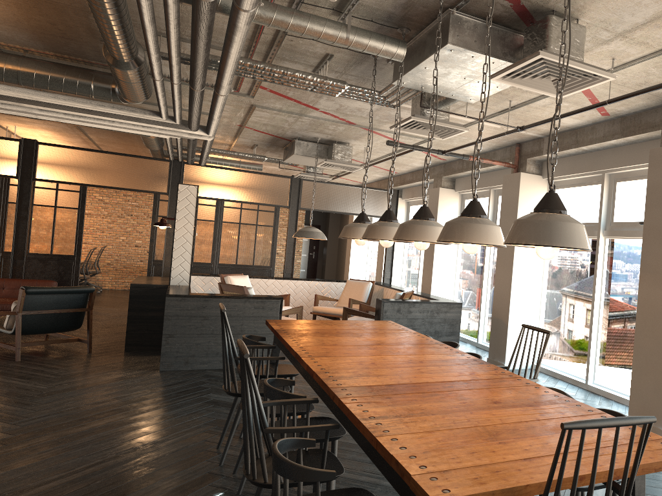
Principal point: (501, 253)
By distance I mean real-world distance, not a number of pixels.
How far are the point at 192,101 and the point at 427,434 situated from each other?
433 cm

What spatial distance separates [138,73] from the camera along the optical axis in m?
4.48

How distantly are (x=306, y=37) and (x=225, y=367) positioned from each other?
2556 millimetres

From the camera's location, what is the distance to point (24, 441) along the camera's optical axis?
12.0 feet

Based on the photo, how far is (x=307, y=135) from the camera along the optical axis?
812 centimetres

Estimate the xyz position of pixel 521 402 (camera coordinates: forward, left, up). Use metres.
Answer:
(2.69, -0.10, -0.74)

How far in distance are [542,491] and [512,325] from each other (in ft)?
18.2

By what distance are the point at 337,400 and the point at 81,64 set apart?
5.20 metres

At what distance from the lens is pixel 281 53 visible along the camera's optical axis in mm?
4612

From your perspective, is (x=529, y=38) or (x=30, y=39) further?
(x=30, y=39)

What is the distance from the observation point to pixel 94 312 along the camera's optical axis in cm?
928

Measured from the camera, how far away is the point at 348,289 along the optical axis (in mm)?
9496

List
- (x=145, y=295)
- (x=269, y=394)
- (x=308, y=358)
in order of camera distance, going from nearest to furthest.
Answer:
(x=269, y=394) → (x=308, y=358) → (x=145, y=295)

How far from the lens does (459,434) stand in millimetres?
2126

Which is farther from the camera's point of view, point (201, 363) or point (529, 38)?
point (201, 363)

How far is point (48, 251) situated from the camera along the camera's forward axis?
9.32 meters

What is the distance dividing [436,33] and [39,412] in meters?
4.24

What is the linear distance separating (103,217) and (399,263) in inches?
282

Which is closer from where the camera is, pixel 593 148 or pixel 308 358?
pixel 308 358

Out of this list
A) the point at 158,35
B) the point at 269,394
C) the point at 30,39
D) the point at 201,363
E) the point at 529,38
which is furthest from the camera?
the point at 201,363

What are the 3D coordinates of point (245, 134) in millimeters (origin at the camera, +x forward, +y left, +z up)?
(8405, 4000, 1858)

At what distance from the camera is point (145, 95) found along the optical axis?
5.20 m

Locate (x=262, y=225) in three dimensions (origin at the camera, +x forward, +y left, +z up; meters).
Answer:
(11.01, 4.90, 0.58)
